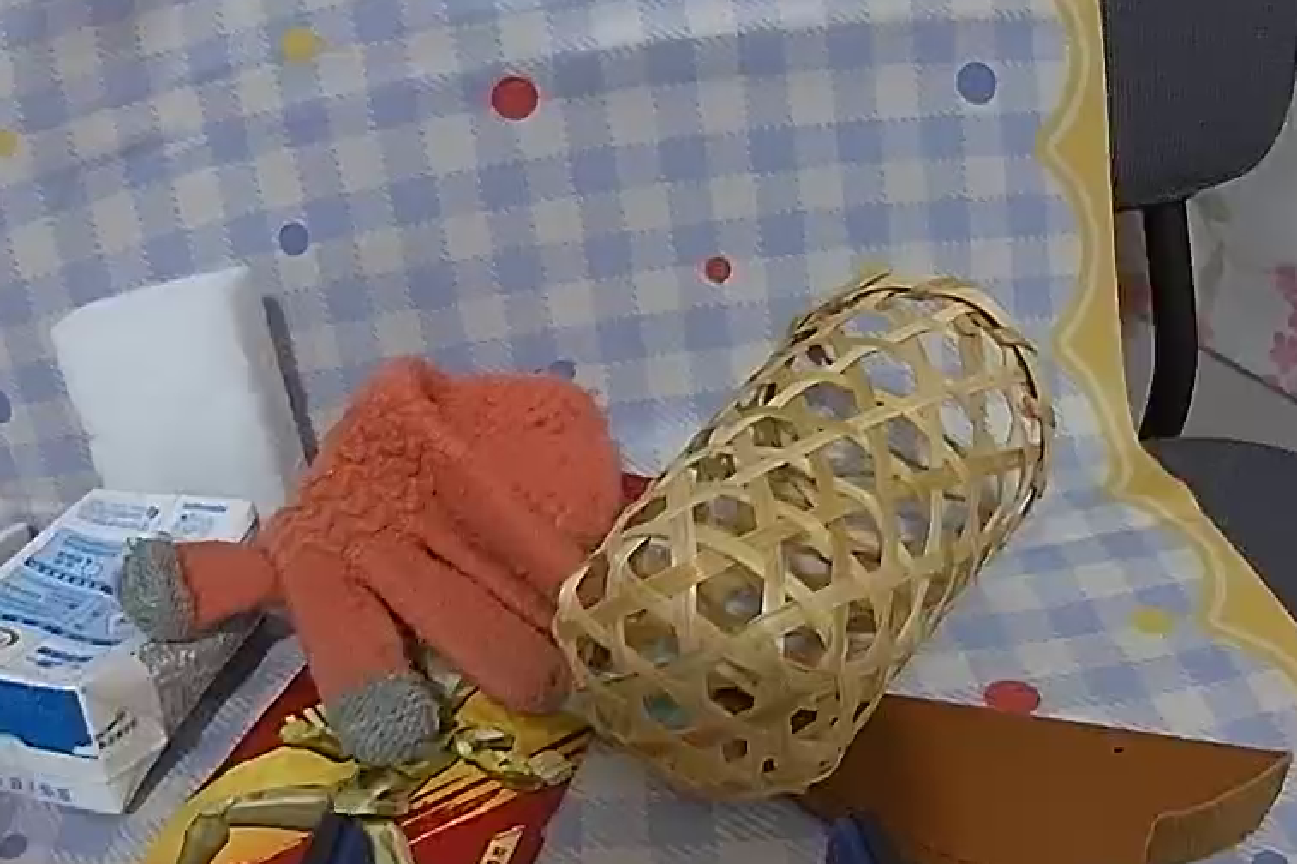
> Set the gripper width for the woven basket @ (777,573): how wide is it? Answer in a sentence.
That'd be about 0.067 m.
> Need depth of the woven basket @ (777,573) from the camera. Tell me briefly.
Maybe 0.196 m.
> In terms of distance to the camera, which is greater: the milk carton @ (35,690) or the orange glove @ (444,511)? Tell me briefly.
The orange glove, I'd say.
